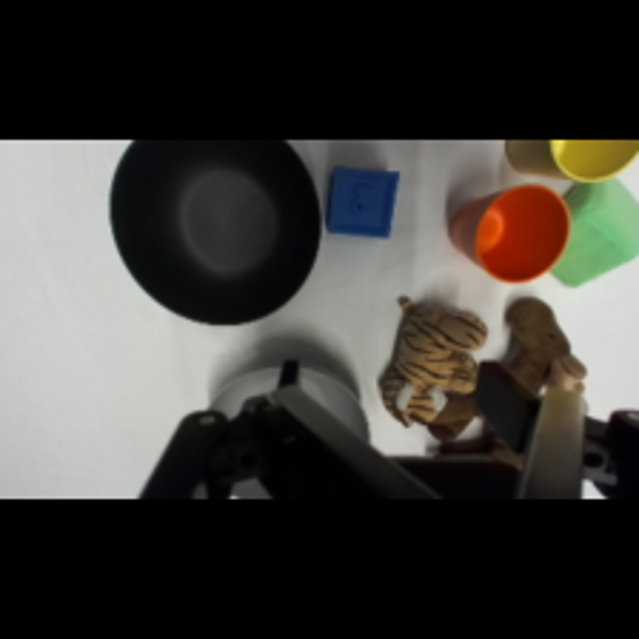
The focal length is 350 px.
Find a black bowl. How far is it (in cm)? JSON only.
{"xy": [215, 232], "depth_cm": 35.3}
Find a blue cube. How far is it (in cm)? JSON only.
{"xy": [363, 203], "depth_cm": 30.4}
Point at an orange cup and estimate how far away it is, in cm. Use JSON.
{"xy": [517, 235], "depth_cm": 33.9}
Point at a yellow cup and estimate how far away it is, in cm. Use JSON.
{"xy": [580, 161], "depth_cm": 31.7}
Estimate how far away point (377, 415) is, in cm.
42.3
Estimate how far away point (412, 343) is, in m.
0.354
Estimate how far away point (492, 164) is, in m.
0.346
